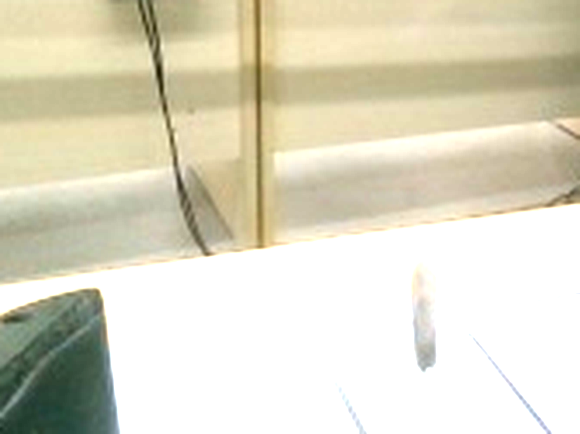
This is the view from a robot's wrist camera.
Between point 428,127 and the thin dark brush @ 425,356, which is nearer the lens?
the thin dark brush @ 425,356
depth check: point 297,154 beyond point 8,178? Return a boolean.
true
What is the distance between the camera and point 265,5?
Estimated at 142.6 cm.
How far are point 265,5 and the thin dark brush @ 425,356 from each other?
Best guess: 137.3 cm.
